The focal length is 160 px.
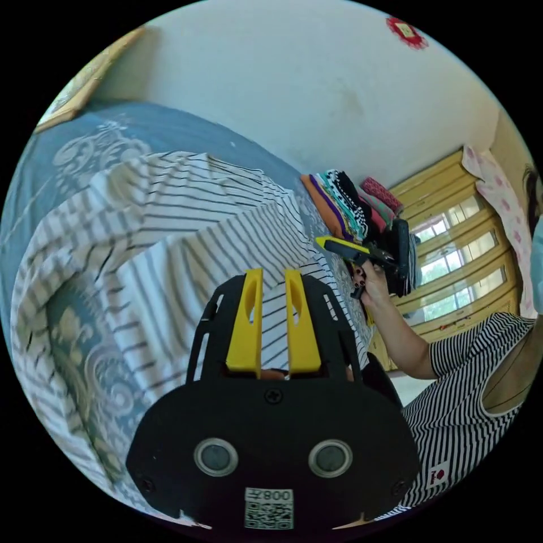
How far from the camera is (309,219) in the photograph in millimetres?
773

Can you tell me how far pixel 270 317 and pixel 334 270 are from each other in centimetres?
49.7

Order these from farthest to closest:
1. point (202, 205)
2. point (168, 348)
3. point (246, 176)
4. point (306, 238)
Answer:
1. point (306, 238)
2. point (246, 176)
3. point (202, 205)
4. point (168, 348)

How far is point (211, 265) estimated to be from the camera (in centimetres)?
30.9

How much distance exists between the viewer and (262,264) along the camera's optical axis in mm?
414

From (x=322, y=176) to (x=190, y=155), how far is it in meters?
0.869

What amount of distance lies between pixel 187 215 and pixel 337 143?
1213mm

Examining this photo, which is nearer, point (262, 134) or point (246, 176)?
point (246, 176)

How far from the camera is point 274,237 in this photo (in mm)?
498

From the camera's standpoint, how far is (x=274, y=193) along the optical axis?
0.600 m

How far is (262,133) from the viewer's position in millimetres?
688

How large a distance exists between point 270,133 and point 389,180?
170.2 centimetres

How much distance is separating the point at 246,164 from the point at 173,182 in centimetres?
37.5

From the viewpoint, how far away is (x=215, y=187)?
1.261 ft

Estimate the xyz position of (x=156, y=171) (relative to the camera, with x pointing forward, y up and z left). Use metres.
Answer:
(0.263, 0.250, 0.277)

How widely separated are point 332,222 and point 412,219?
5.184ft

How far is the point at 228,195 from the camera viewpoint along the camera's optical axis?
1.354 ft

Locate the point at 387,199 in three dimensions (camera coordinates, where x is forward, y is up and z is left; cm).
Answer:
(115.4, 71.5, -106.3)

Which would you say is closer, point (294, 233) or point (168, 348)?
point (168, 348)

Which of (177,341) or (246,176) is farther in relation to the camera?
(246,176)

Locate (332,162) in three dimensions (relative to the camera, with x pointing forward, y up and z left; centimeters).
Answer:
(105.6, 94.3, -48.7)

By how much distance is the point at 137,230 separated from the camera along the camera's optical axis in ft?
0.700

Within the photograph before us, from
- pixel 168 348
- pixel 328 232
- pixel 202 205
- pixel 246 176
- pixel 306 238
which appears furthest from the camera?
pixel 328 232
